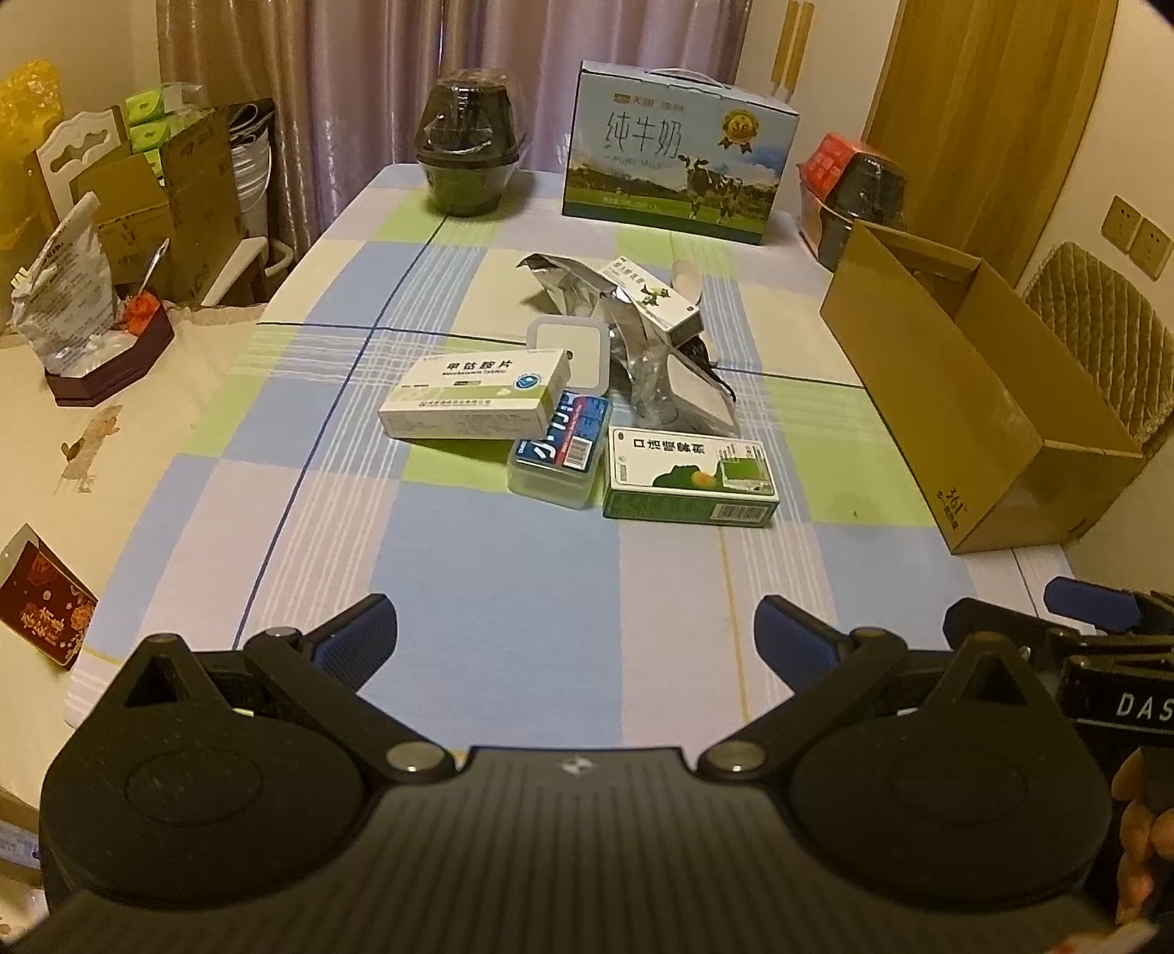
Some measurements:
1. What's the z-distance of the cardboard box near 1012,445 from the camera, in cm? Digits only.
29.3
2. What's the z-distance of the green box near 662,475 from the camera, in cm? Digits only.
33.9
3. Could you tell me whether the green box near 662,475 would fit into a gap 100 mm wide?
Yes.
